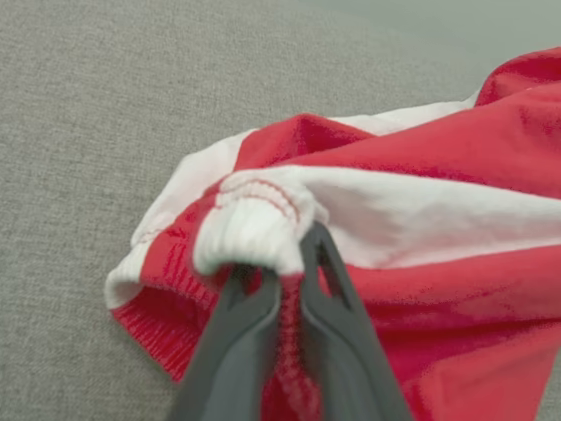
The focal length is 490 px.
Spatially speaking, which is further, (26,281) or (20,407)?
(26,281)

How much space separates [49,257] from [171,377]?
0.058 meters

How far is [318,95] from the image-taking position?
28.2 cm

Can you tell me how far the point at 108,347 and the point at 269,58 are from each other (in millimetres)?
205

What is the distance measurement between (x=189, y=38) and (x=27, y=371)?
0.207 m

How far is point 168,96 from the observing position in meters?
0.236

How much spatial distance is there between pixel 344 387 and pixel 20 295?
122 mm

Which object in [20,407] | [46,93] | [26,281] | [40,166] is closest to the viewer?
[20,407]

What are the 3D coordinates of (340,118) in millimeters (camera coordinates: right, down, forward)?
(33, -51, 270)

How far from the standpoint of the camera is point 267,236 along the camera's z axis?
3.48 inches

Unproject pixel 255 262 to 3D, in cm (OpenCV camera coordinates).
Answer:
(-0.4, 0.9, 8.6)

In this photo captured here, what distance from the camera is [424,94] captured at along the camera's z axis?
12.90 inches

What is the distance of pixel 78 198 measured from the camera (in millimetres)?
179

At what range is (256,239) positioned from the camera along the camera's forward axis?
87 mm

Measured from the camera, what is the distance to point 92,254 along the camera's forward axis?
0.166 meters

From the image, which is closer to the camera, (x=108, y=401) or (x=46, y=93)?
(x=108, y=401)

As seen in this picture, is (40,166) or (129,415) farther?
(40,166)

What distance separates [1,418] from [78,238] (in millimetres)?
61

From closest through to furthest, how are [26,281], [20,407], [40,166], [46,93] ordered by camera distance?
[20,407]
[26,281]
[40,166]
[46,93]

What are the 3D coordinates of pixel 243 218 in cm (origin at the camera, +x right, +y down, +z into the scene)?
(-0.7, 0.1, 9.3)

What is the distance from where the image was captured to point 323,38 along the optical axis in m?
0.347

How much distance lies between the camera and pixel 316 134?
18.9 centimetres

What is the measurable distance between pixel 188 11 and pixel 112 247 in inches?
7.83
